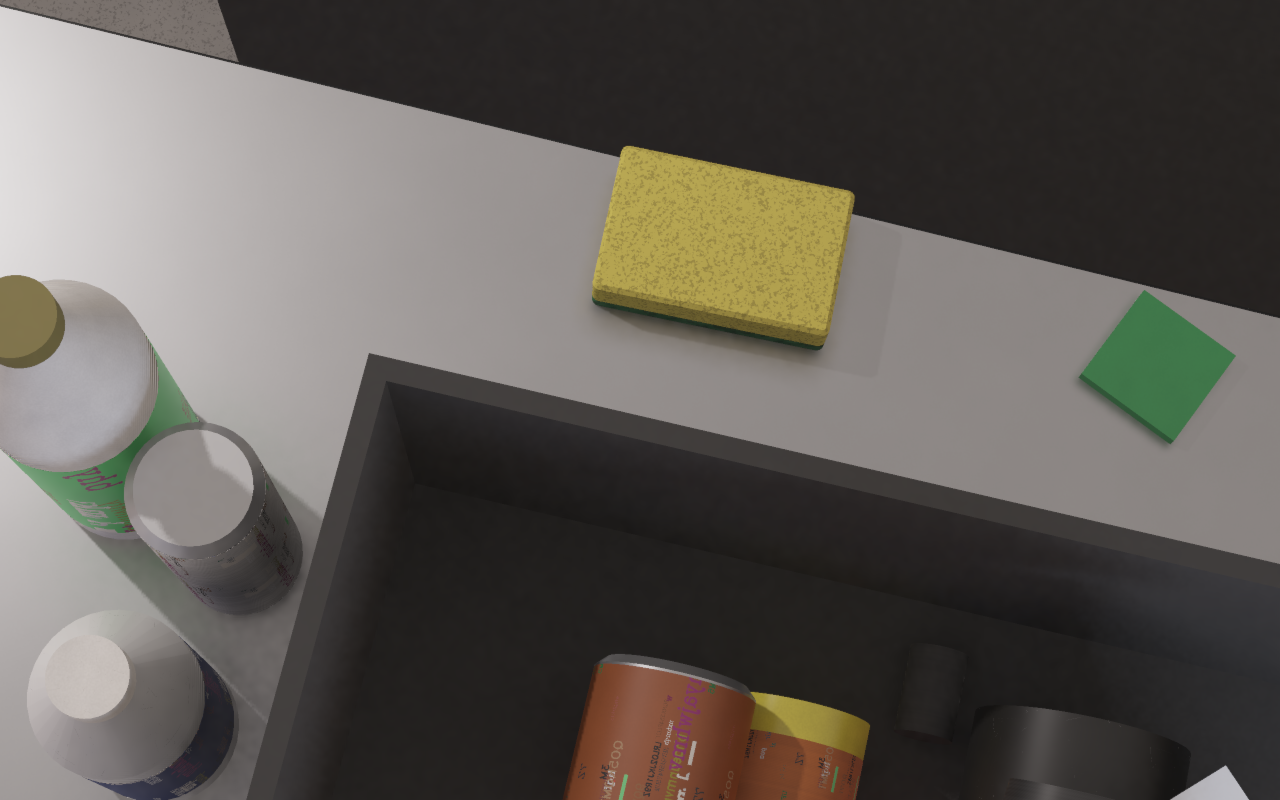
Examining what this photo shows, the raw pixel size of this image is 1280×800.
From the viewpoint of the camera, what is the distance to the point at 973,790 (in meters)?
0.880

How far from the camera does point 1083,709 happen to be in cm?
94.9

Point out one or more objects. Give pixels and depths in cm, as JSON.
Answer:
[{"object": "tile", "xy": [1157, 367], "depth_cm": 98.7}, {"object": "bottle", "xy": [80, 395], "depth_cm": 79.5}]

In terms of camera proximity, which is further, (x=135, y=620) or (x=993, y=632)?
(x=993, y=632)

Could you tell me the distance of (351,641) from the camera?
87.5 cm

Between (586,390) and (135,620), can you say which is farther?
(586,390)

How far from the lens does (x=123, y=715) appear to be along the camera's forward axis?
803 mm

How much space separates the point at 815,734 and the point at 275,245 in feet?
1.082

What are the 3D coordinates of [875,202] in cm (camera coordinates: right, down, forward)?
(18.5, -15.6, 173.8)

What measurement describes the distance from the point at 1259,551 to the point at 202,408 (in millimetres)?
471

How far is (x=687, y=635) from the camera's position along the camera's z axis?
3.122 ft

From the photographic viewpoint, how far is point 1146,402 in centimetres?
98.3

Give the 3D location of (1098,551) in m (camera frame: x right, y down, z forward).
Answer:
(0.167, 0.055, 0.805)

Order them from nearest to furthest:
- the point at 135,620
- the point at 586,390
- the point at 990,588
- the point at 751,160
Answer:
the point at 135,620 < the point at 990,588 < the point at 586,390 < the point at 751,160

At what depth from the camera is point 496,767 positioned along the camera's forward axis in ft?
3.064

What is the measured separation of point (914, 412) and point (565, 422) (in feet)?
0.774

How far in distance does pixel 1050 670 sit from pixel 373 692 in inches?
11.47

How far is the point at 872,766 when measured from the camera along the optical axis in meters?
0.940
